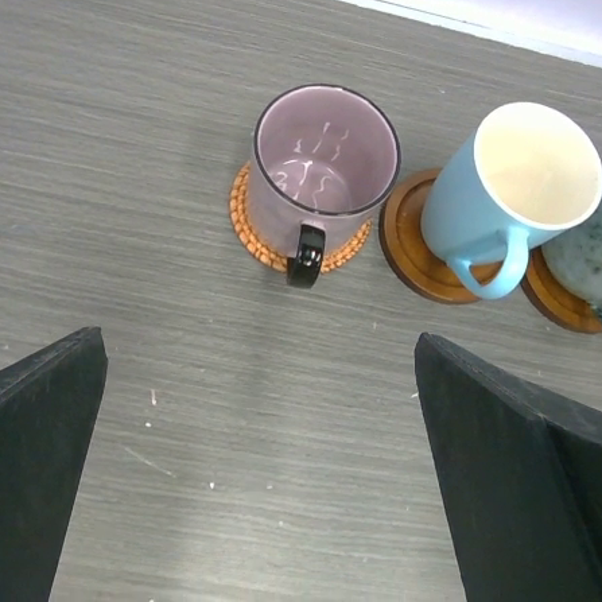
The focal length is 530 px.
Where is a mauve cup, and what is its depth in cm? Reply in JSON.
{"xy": [325, 156], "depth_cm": 38.6}
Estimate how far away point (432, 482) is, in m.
0.351
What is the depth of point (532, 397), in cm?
9.5
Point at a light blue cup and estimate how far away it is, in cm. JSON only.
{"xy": [525, 178], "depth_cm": 34.8}
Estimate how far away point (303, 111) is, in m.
0.337
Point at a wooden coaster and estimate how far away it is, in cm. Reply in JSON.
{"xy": [259, 251], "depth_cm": 37.9}
